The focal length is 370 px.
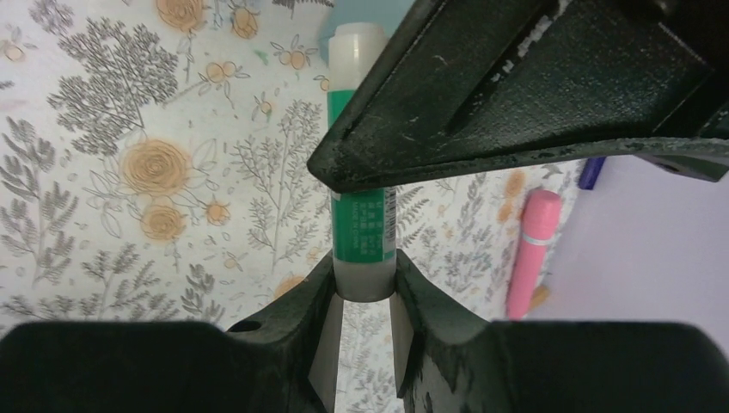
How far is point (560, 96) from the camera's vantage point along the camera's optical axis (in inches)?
3.25

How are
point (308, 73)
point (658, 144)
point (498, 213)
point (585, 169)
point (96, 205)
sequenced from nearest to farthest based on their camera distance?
point (658, 144) → point (96, 205) → point (308, 73) → point (498, 213) → point (585, 169)

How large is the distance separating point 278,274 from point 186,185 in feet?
0.384

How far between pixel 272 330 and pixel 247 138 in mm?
237

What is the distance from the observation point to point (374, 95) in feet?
0.287

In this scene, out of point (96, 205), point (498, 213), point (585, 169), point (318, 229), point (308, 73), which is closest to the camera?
point (96, 205)

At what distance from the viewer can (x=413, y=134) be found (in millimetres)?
89

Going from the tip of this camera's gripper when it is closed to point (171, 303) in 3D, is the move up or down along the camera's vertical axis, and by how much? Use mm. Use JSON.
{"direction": "down", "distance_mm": 57}

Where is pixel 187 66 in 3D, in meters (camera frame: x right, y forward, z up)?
(-0.119, 0.243, 0.095)

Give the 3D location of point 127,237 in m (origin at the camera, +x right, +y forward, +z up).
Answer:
(-0.171, 0.263, -0.019)

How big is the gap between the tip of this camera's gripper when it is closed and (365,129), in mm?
70

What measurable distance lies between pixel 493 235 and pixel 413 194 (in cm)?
17.3

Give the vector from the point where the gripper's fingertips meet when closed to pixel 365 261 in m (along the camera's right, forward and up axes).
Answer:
(0.000, -0.043, 0.004)

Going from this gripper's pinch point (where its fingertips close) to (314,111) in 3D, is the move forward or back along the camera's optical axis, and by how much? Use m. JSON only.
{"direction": "forward", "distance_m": 0.153}

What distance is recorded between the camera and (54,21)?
0.202 meters

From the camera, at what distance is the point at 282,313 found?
0.268 ft

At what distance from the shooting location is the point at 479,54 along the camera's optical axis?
8.2 cm

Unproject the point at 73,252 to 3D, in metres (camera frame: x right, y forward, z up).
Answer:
(-0.199, 0.248, -0.028)

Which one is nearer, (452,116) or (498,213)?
(452,116)

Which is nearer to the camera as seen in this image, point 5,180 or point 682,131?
point 682,131

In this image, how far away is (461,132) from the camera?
88mm

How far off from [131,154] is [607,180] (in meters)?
0.622

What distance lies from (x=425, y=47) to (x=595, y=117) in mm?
41

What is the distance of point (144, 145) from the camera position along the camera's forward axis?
247 millimetres

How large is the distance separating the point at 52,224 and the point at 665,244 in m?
0.673

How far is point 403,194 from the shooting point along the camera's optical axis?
39.0 centimetres

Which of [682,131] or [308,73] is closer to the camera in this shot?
[682,131]
